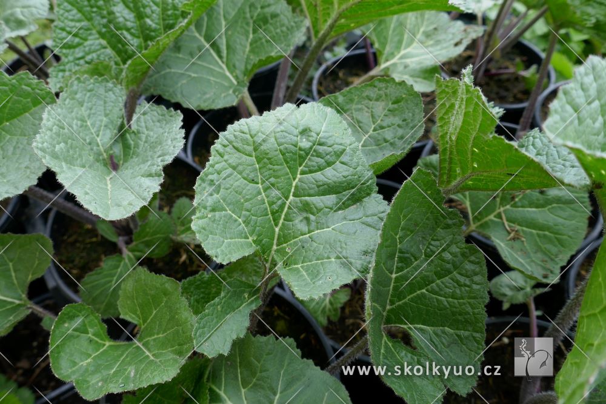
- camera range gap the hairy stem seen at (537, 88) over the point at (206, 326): 236 mm
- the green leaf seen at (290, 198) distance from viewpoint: 440 mm
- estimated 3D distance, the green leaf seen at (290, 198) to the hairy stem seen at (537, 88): 317 mm
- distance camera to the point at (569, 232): 540 mm
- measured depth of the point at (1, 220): 629 mm
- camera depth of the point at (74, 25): 535 mm
